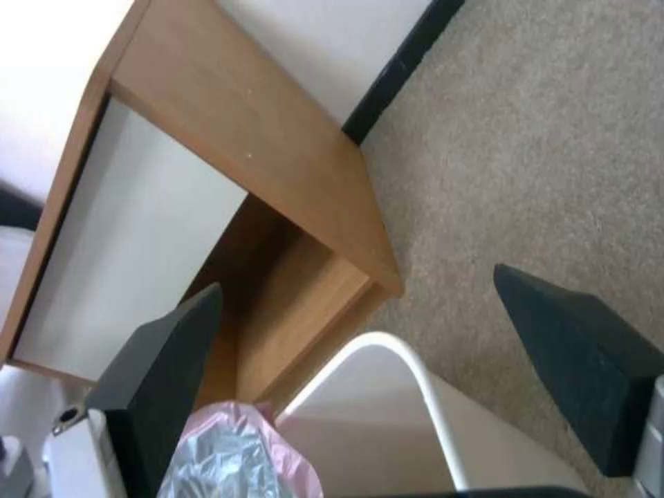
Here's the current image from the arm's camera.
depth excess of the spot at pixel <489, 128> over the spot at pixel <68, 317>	9.4 cm.
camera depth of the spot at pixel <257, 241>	82.3 cm.
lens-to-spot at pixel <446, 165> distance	56.9 cm.
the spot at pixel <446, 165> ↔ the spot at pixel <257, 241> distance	46.3 cm.
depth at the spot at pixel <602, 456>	7.8 cm.
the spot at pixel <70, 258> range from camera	38.5 cm.
